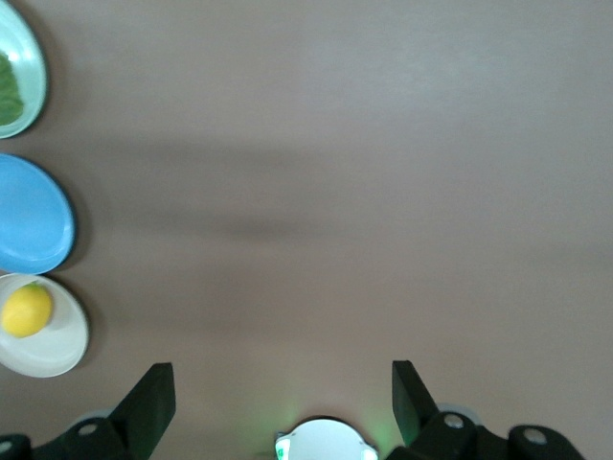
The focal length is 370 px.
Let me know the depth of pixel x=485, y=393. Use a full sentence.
Relative to the camera, pixel x=485, y=393 sits at a depth of 61.3 cm.

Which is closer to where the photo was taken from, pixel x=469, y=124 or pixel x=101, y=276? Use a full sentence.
In the depth comparison of pixel x=469, y=124 and pixel x=101, y=276, the closer one is pixel x=469, y=124.

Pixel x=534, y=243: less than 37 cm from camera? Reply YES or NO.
NO

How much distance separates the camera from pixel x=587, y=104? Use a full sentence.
Seen from the camera, pixel x=587, y=104 lies at a depth of 46.3 cm.

